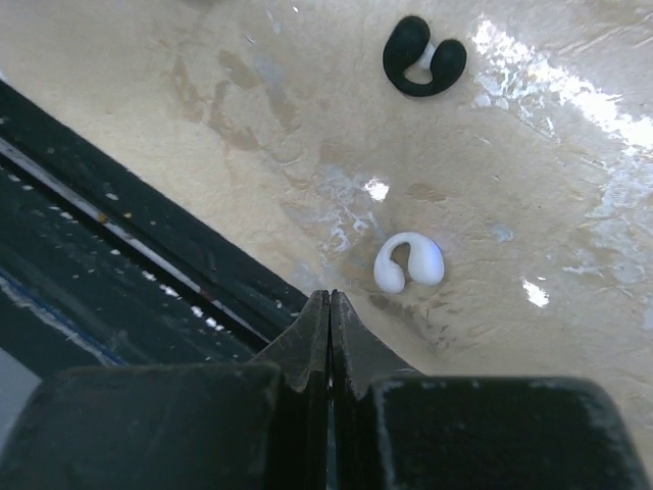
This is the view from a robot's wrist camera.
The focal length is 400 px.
- Say whether the black C-shaped earbud at (x=406, y=45) is less than 12 cm from the pincer tips. Write 1 for yes and 0 for no.
- 1
- I want to know the distance between the gripper fingertips and the white curved earbud at (x=424, y=259).
- I estimate 4.0 cm.
